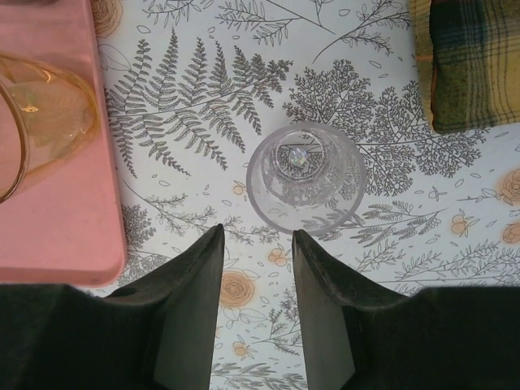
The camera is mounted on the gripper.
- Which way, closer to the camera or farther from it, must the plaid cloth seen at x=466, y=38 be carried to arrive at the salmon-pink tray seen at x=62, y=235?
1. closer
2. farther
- 2
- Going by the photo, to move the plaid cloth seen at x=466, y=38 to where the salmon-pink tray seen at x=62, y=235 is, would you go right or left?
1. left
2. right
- 1
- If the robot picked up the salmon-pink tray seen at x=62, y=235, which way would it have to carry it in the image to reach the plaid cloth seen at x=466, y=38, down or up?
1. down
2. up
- 2
